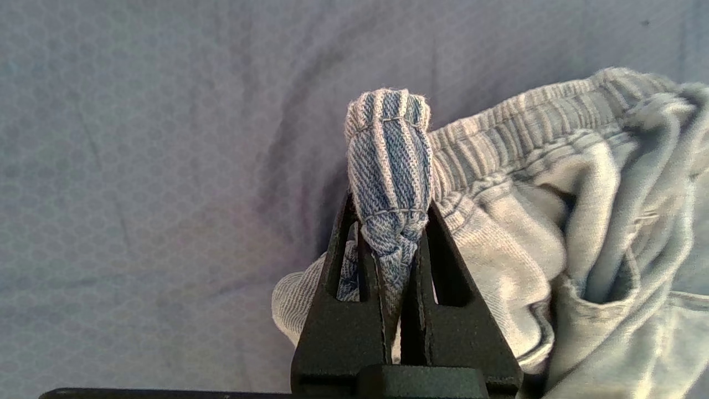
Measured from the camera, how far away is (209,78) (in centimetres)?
18.9

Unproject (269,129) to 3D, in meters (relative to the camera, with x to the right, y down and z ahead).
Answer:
(-0.047, -0.042, 0.199)

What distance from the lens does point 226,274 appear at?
19.6 centimetres

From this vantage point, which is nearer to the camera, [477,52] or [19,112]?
[19,112]

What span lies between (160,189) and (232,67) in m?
0.07

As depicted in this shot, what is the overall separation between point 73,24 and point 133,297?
13.6 centimetres

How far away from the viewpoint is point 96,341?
0.18 metres

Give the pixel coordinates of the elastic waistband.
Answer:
(390,167)

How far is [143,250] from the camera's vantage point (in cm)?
18.6

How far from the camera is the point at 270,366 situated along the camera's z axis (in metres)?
0.21

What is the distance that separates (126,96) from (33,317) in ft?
0.39

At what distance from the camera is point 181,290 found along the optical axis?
19.2cm

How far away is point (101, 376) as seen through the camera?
188mm

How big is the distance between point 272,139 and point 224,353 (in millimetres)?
121

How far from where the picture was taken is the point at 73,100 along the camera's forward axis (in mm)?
174

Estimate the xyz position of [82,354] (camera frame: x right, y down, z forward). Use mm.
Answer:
(-141, 77, 184)
